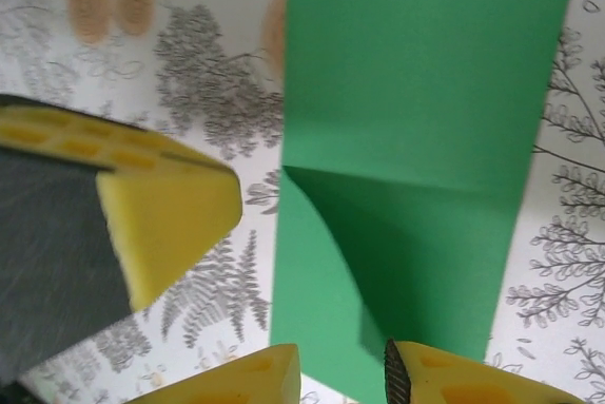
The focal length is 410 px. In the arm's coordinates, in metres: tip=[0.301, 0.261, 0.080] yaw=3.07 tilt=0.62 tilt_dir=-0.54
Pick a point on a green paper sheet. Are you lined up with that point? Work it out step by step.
Green paper sheet: at (420, 51)
Going straight down, the gripper lands at: (439, 275)
Gap right in the image: about -0.008 m
Gap up in the image: about 0.077 m
Image right, in the arm's axes = (cos(yaw), sin(yaw)) = (cos(3.07), sin(3.07)) = (-0.997, 0.072)
Image up, in the arm's axes = (-sin(yaw), cos(yaw)) = (-0.072, -0.997)
Move = gap right * image right + gap up * image up = -0.008 * (-0.997, 0.072) + 0.077 * (-0.072, -0.997) = (0.002, -0.077) m
New position = tip + move = (0.301, 0.261) + (0.002, -0.077) = (0.303, 0.184) m
Distance to move = sqrt(0.002^2 + (-0.077)^2) = 0.077 m
Lined up (within 0.02 m)? 0.077 >= 0.02, so no
